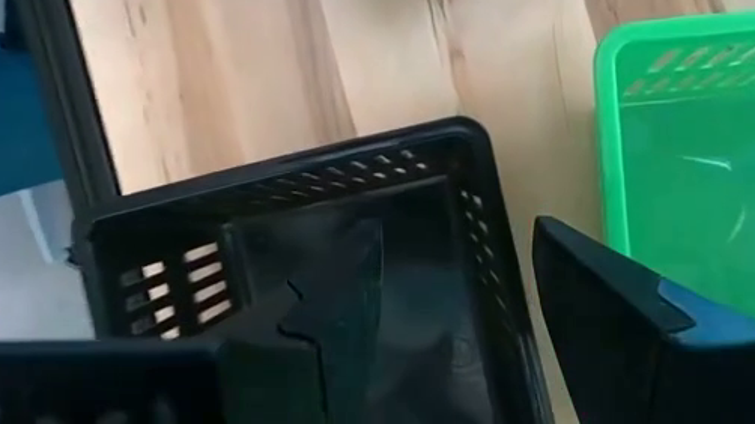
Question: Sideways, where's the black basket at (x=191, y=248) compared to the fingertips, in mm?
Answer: left by 87

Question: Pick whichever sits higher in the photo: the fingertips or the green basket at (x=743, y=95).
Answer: The green basket at (x=743, y=95).

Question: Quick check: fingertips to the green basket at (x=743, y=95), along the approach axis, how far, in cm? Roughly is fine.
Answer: 6

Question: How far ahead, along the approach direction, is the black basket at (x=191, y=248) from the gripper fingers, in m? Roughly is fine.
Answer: 0.05

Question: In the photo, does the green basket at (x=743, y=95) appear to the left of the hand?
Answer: No.

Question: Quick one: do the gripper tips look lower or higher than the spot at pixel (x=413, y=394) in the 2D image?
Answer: Higher.

